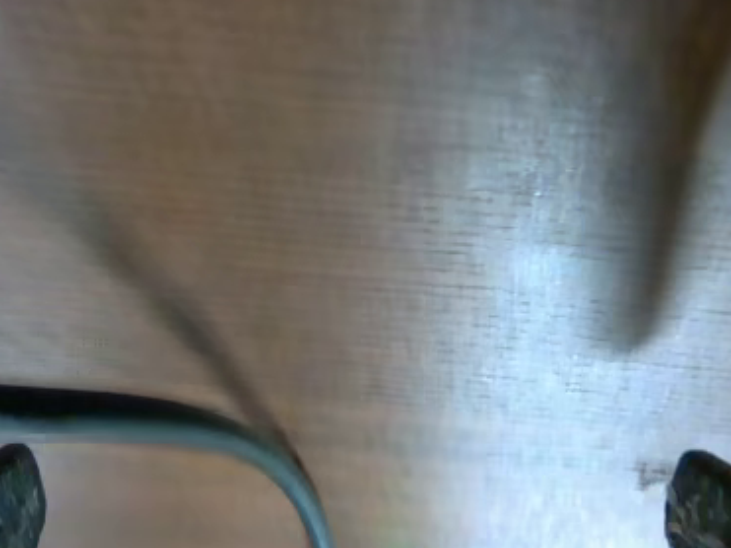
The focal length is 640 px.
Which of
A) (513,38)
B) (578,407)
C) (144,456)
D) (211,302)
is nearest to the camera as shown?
(513,38)

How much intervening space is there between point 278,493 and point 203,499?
20 millimetres

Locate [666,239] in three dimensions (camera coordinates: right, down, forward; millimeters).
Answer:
(37, -4, 80)

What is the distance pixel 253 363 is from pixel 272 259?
0.027 meters

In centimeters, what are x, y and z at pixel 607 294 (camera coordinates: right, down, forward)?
(3.3, 0.3, 8.8)

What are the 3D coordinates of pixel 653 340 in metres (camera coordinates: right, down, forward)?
(0.043, 0.010, 0.097)

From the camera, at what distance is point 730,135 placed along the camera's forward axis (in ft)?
0.220

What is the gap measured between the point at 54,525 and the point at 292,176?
15.2cm

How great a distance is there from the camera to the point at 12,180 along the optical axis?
74 millimetres

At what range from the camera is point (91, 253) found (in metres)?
0.084

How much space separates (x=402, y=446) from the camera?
128 millimetres

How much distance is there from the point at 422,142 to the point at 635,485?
0.108 meters

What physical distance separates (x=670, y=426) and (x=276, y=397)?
0.072m

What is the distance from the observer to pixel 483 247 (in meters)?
0.081

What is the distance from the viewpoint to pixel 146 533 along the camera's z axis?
0.178 m

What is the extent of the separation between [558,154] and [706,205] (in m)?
0.020

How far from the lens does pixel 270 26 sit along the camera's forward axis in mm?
59

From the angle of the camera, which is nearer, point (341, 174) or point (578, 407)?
point (341, 174)

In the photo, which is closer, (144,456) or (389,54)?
(389,54)

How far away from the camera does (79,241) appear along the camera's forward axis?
83mm

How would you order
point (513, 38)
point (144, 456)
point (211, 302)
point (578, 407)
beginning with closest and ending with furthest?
point (513, 38)
point (211, 302)
point (578, 407)
point (144, 456)

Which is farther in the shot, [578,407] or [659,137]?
[578,407]

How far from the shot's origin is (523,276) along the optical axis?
0.086m
